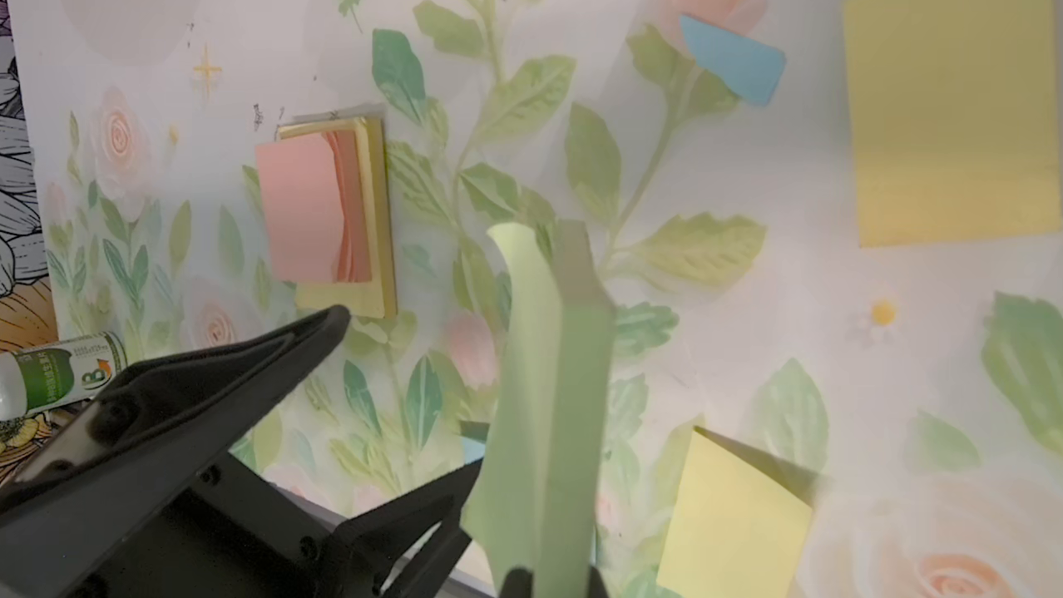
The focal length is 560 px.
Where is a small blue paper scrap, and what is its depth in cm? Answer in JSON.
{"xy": [750, 66], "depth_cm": 21.1}
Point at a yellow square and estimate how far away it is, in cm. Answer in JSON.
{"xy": [950, 35], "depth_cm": 17.3}
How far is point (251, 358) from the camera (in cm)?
14.7
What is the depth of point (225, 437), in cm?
12.5
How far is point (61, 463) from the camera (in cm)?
12.4
